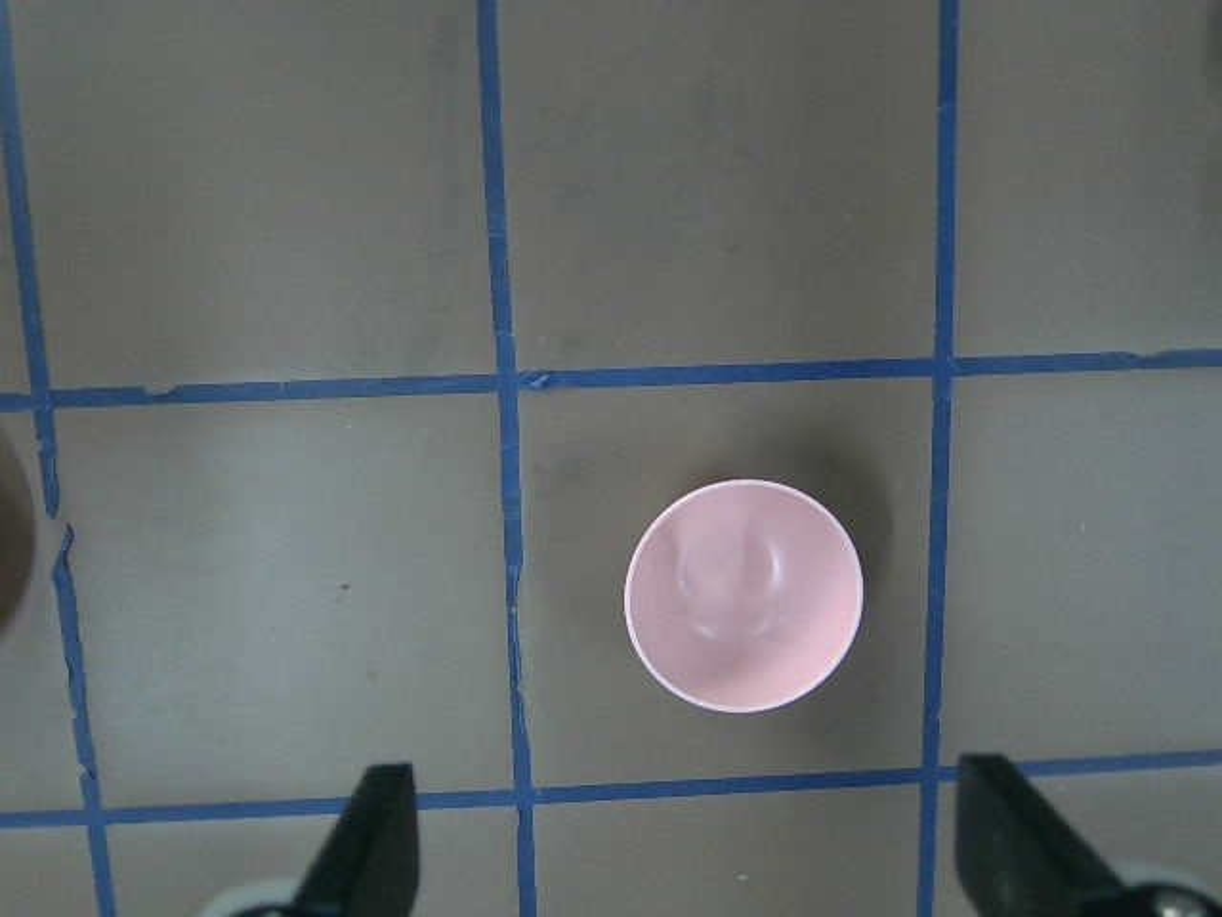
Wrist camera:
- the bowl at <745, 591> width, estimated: 119 mm.
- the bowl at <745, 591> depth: 493 mm.
